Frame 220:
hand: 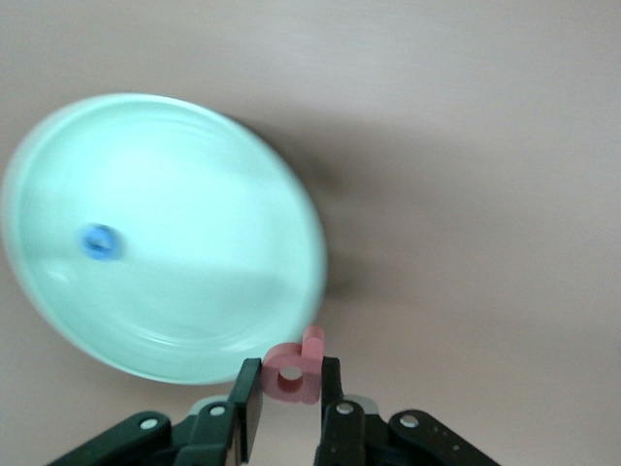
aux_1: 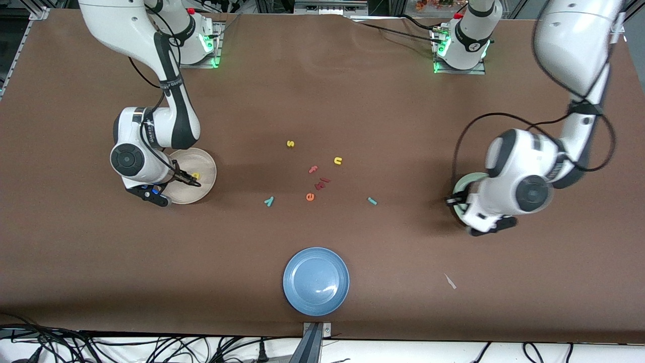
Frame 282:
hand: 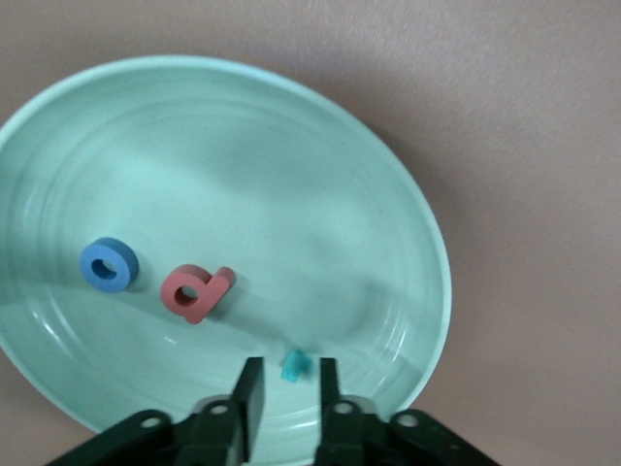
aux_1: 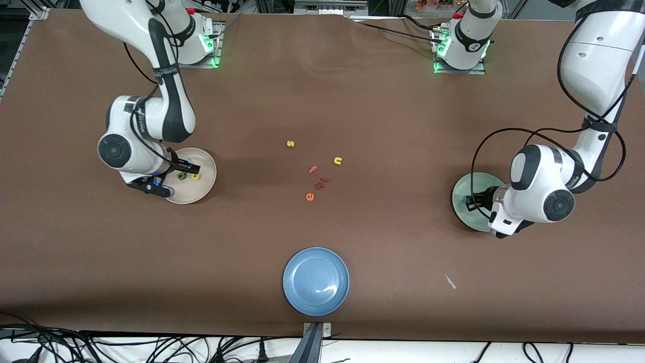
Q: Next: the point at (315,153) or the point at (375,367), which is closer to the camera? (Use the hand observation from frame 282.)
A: point at (315,153)
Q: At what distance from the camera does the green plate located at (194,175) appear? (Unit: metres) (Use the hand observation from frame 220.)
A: 0.241
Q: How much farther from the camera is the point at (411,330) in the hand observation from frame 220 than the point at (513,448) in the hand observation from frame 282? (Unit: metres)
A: 0.058
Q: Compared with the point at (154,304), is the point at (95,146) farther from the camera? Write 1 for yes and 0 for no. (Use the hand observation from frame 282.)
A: 0
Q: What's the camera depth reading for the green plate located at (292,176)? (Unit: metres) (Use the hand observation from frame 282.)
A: 0.155
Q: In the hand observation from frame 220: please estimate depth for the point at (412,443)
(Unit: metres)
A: 0.099
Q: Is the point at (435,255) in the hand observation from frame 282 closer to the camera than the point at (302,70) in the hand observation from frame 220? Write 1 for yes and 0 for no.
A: 1
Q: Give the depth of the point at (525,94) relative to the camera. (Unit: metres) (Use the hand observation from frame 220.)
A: 0.216
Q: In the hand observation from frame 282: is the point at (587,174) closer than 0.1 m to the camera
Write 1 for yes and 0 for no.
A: 0
